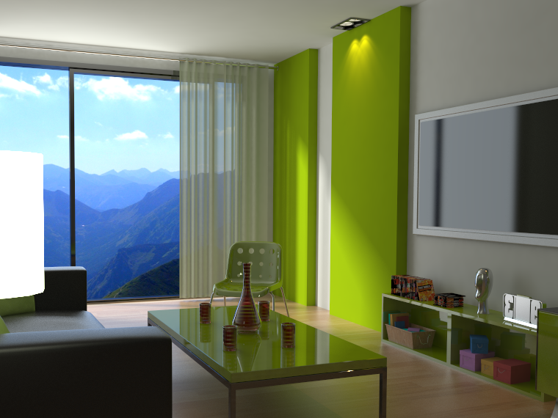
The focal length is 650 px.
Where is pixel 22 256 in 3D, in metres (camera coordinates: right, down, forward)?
(-0.70, 0.13, 1.75)

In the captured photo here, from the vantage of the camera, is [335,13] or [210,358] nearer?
[210,358]

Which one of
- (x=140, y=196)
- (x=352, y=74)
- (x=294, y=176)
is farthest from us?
(x=140, y=196)

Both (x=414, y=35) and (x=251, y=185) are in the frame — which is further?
(x=251, y=185)

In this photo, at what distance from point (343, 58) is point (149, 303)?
10.4ft

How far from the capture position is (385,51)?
5403 millimetres

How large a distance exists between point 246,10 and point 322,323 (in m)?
2.76

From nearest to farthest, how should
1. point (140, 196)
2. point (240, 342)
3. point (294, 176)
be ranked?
point (240, 342)
point (294, 176)
point (140, 196)

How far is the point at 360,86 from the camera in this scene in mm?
5750

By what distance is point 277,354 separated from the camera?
3.20 metres

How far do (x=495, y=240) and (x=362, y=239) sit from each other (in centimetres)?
156

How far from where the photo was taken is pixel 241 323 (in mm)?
3648

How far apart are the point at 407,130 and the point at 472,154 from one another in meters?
0.83

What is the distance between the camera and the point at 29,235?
177 centimetres

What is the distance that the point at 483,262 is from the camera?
447 centimetres

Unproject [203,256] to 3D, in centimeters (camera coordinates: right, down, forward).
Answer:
(-82, 52, 704)

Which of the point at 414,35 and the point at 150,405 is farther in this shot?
the point at 414,35

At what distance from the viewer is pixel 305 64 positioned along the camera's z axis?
22.1 ft

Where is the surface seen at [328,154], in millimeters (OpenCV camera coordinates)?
(490, -542, 6506)

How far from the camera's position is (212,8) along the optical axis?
17.3 feet

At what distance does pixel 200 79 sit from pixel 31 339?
17.0 ft

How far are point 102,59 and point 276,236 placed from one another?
2.68 metres

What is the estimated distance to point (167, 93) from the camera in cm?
1295
